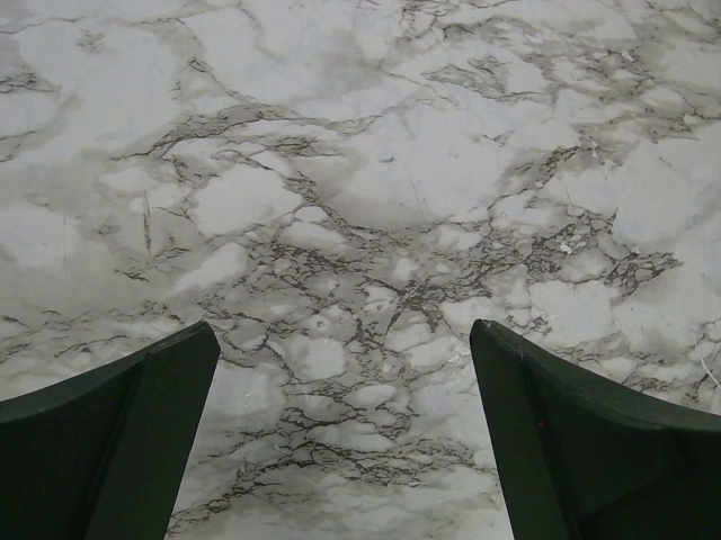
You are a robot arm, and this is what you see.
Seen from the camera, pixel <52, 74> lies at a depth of 9.6 in.
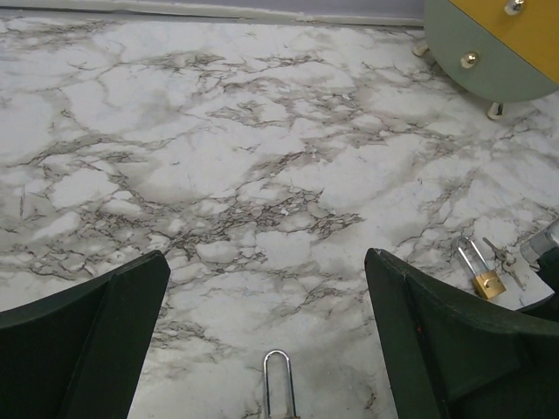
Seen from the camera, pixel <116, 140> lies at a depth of 14.3 in.
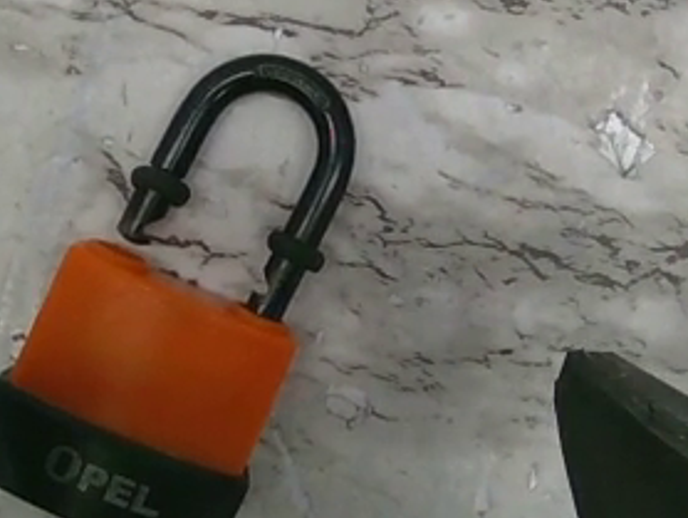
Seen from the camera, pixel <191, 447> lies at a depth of 6.3 in.
